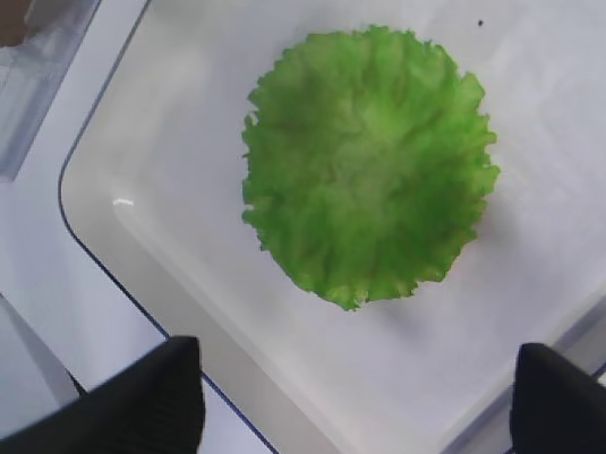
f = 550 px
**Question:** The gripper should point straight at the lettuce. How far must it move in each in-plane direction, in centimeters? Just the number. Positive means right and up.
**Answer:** 0.2, 3.0

